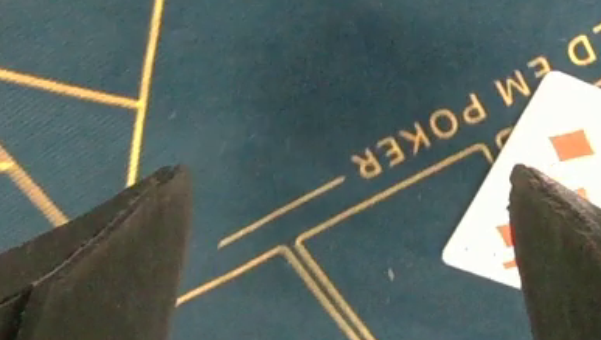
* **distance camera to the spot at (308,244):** 19.5 centimeters
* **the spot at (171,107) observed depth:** 17.6 centimeters
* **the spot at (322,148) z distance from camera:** 18.0 centimeters
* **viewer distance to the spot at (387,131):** 17.7 centimeters
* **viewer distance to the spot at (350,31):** 16.4 centimeters
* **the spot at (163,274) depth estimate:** 13.3 centimeters
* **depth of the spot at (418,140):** 17.8 centimeters
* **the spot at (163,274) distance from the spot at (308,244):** 6.8 centimeters
